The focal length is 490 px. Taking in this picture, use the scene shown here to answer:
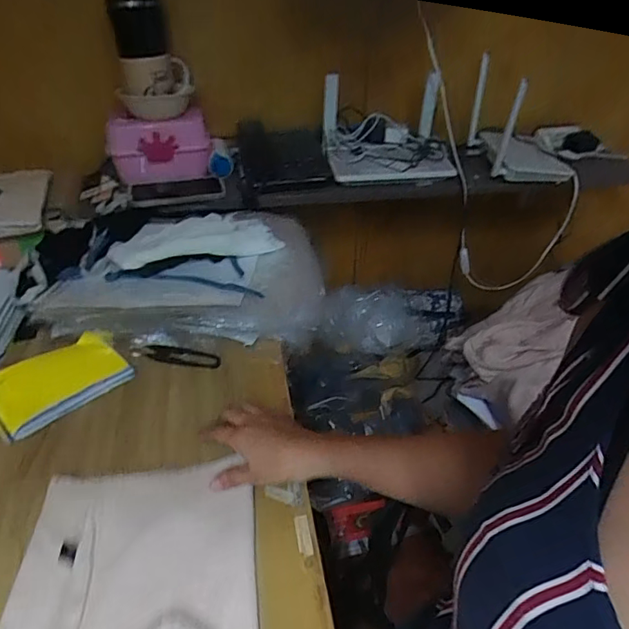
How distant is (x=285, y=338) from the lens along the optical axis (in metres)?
0.644

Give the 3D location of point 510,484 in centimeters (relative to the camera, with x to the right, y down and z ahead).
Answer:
(9.9, 8.6, 24.8)

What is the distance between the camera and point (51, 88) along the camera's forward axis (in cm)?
79.1

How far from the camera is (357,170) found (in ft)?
2.940

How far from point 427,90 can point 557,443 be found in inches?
34.28

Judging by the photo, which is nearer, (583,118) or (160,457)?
(160,457)

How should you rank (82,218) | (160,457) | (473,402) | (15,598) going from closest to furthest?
(15,598)
(160,457)
(82,218)
(473,402)

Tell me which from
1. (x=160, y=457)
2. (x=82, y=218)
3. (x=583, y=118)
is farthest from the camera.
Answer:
(x=583, y=118)

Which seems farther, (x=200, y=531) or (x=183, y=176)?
(x=183, y=176)

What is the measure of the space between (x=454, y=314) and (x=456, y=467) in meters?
0.858

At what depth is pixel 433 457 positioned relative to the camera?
42.0 cm

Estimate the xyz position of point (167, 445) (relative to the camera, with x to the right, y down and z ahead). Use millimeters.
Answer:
(-164, 146, 548)

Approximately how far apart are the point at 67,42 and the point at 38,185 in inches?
9.93

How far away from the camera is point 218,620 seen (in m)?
0.380

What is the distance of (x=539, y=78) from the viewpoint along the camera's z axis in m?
0.986

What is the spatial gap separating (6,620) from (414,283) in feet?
4.039

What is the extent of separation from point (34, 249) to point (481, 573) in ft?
2.412

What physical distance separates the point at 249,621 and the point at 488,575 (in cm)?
23.7

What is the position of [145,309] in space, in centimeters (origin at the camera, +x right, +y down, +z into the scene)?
(-21.1, -0.6, 61.4)

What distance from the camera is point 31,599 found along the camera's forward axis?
0.388 m

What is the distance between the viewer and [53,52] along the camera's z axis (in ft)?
2.177

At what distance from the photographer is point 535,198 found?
110.5 centimetres

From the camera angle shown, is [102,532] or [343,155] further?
[343,155]
